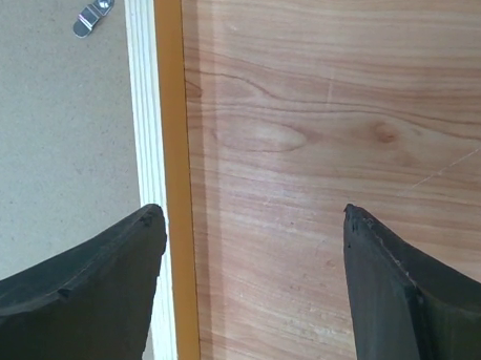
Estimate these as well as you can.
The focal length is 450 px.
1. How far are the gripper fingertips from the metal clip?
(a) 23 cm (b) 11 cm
(b) 11 cm
